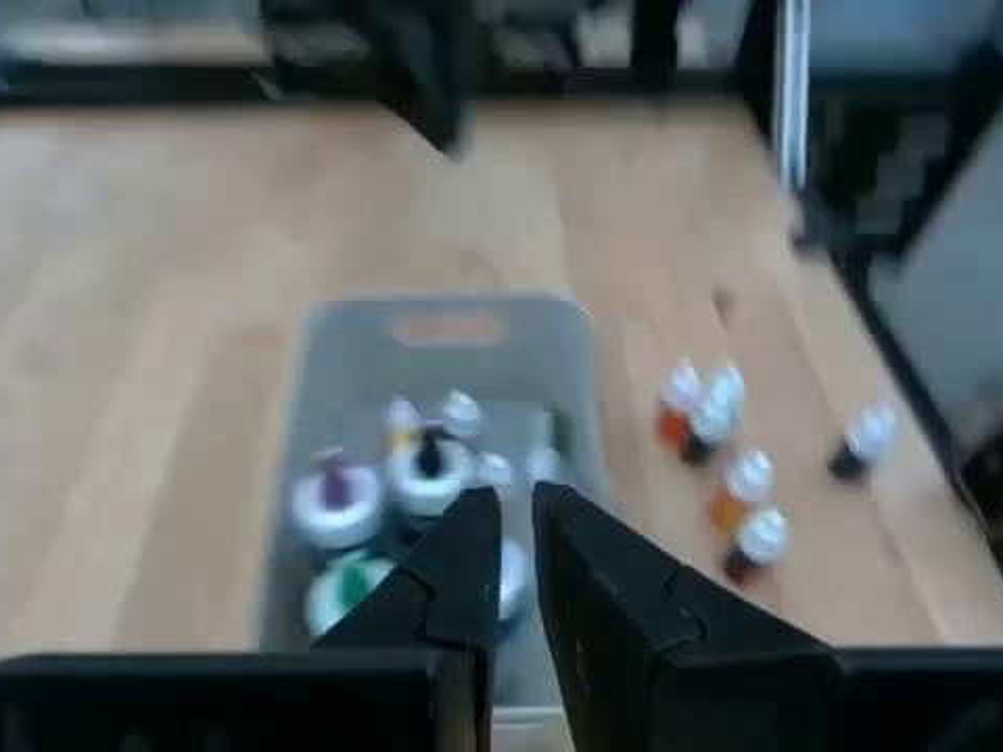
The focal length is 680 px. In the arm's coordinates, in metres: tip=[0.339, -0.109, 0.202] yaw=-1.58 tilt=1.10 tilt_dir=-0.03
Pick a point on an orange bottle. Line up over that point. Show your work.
Orange bottle: at (742, 494)
Going straight down, the gripper lands: below the picture
Gap right in the picture ≈ 0.139 m
Gap up in the picture ≈ 0.124 m
Picture right, in the arm's axes = (cos(yaw), sin(yaw)) = (cos(-1.58), sin(-1.58)) = (-0.009, -1.000)
Picture up, in the arm's axes = (-sin(yaw), cos(yaw)) = (1.000, -0.009)
Move = gap right * picture right + gap up * picture up = 0.139 * (-0.009, -1.000) + 0.124 * (1.000, -0.009) = (0.123, -0.140) m
Goal = tip + move = (0.339, -0.109) + (0.123, -0.140) = (0.462, -0.249) m
Length of the move = sqrt(0.123^2 + (-0.140)^2) = 0.186 m
Lined up already (within 0.02 m)? 0.186 >= 0.02, so no
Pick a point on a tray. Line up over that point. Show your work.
Tray: at (496, 345)
Going straight down, the gripper lands: below the picture
Gap right in the picture ≈ 0.021 m
Gap up in the picture ≈ 0.202 m
Picture right, in the arm's axes = (cos(yaw), sin(yaw)) = (cos(-1.58), sin(-1.58)) = (-0.009, -1.000)
Picture up, in the arm's axes = (-sin(yaw), cos(yaw)) = (1.000, -0.009)
Move = gap right * picture right + gap up * picture up = 0.021 * (-0.009, -1.000) + 0.202 * (1.000, -0.009) = (0.202, -0.023) m
Goal = tip + move = (0.339, -0.109) + (0.202, -0.023) = (0.541, -0.132) m
Length of the move = sqrt(0.202^2 + (-0.023)^2) = 0.203 m
Lined up already (within 0.02 m)? 0.203 >= 0.02, so no
